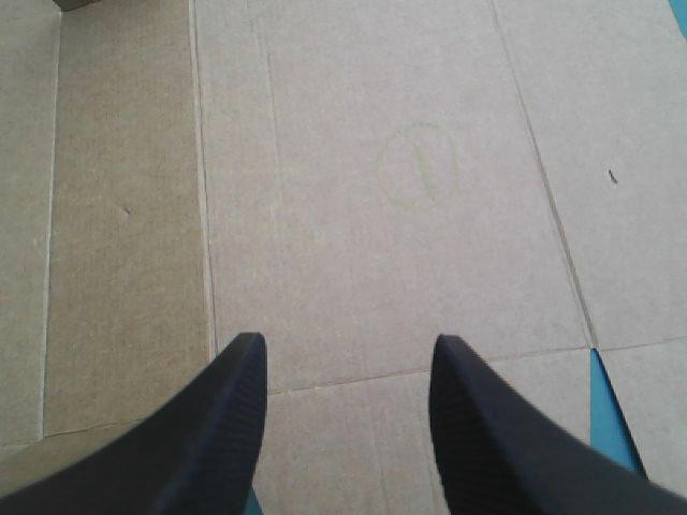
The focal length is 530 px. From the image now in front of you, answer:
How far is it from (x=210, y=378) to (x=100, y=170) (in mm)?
257

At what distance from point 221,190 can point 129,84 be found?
99mm

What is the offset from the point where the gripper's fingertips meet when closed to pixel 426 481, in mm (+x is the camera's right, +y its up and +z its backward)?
(36, -80, -118)

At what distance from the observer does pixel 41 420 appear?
0.264 meters

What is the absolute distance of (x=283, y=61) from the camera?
0.332m

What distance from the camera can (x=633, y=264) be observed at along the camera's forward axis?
0.880 feet

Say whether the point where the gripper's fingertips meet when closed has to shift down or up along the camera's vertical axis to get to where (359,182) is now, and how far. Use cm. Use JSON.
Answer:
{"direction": "up", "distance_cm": 6.0}

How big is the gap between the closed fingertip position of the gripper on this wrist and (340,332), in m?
0.147

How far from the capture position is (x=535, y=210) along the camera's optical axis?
0.925 feet

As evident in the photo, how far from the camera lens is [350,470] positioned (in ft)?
0.801

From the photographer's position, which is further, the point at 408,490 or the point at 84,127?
the point at 84,127

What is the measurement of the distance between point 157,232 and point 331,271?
0.101m

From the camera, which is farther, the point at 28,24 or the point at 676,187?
the point at 28,24

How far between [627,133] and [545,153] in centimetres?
4.6

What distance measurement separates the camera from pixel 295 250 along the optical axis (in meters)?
0.287

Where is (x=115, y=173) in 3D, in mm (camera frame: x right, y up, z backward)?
(-133, 35, -313)

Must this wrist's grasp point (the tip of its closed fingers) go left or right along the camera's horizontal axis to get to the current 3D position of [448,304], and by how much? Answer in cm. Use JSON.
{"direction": "right", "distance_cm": 5.2}

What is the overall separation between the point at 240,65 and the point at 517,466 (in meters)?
0.309

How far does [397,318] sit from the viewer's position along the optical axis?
0.268 m

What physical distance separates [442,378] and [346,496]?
0.161 meters

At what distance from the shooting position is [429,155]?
29.9 centimetres

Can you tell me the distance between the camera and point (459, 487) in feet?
0.320

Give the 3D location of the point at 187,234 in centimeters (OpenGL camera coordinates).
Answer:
(-8.6, -0.1, -29.4)

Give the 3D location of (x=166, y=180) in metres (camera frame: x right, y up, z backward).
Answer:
(-0.101, 0.030, -0.308)

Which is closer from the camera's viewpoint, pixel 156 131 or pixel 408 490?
pixel 408 490
